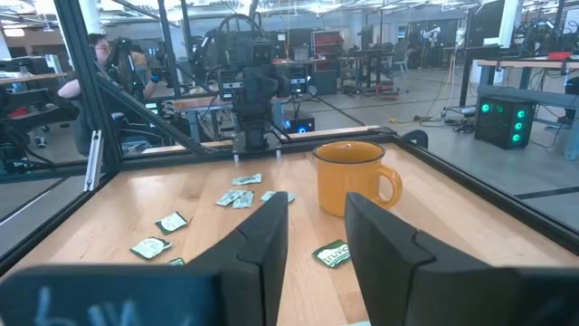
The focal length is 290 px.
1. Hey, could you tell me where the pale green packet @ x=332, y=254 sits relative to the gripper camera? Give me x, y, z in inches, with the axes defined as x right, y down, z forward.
(2.2, 4.6, 14.7)
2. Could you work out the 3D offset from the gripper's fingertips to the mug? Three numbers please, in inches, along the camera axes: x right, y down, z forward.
(3.2, -0.4, 12.2)
